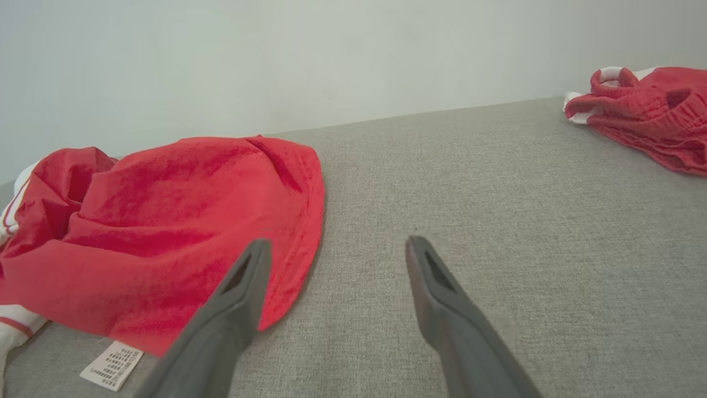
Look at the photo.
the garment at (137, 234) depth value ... 220mm
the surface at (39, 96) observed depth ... 646mm
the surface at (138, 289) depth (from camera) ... 187mm
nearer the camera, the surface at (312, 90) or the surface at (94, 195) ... the surface at (94, 195)
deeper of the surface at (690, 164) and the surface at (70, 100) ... the surface at (70, 100)
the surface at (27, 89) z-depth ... 642mm
